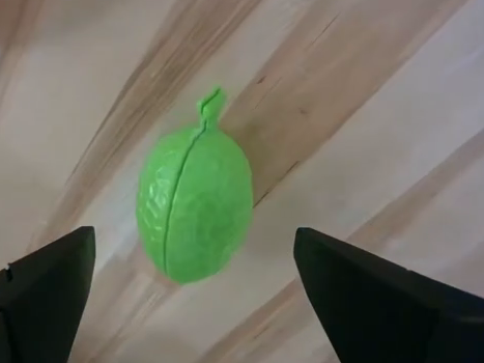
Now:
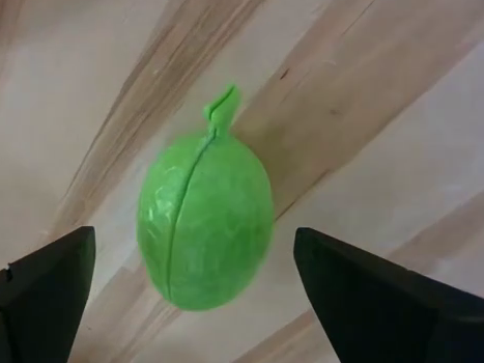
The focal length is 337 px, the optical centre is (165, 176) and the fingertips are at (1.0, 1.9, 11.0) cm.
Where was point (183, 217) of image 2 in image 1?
[179, 194]
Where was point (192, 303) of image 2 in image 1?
[184, 272]
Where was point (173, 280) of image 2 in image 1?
[169, 252]
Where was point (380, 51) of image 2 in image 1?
[338, 62]
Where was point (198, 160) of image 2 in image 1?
[191, 146]
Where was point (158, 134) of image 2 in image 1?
[152, 130]
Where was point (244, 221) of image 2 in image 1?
[229, 199]
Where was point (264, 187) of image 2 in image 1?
[246, 171]
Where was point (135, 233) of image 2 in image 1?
[133, 214]
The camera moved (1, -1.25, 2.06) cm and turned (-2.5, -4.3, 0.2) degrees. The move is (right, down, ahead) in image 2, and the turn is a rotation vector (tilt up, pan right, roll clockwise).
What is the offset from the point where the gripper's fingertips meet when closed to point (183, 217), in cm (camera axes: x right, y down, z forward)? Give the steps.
In image 1: (179, 194)
Lens distortion: small
With the camera's turn undone = (179, 194) rotated by (2.5, 4.3, -0.2) degrees = (204, 179)
Parallax in y = 179 − 217 = -38 px
Pixels from centre = 179 − 176 = 3 px
Depth = (focal length × move down − pixels from centre × move ahead) / parallax = (337 × (-1.25) − 3 × 2.06) / (-38) = (-421.25 − 6.18) / (-38) = -427.43 / (-38) = 11.2 cm
Right of the camera = (x − centre x) × depth / focal length = (183 − 165) × 11.2 / 337 = 0.6 cm
Down from the camera = (y − centre y) × depth / focal length = (217 − 176) × 11.2 / 337 = 1.4 cm
From the fingertips = (right, down, depth) − fingertips = (0.6, 1.4, 11.2) − (1.0, 1.9, 11.0) = (-0.4, -0.5, 0.2) cm
Is that point where the fingertips would close? yes
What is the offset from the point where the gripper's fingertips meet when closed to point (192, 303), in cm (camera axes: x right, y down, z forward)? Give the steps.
In image 1: (184, 272)
Lens distortion: small
With the camera's turn undone = (184, 272) rotated by (2.5, 4.3, -0.2) degrees = (209, 257)
Parallax in y = 257 − 303 = -46 px
Pixels from centre = 257 − 176 = 81 px
Depth = (focal length × move down − pixels from centre × move ahead) / parallax = (337 × (-1.25) − 81 × 2.06) / (-46) = (-421.25 − 166.86) / (-46) = -588.11 / (-46) = 12.8 cm
Right of the camera = (x − centre x) × depth / focal length = (192 − 165) × 12.8 / 337 = 1.0 cm
Down from the camera = (y − centre y) × depth / focal length = (303 − 176) × 12.8 / 337 = 4.8 cm
From the fingertips = (right, down, depth) − fingertips = (1.0, 4.8, 12.8) − (1.0, 1.9, 11.0) = (0.0, 2.9, 1.8) cm
Is that point where the fingertips would close? no
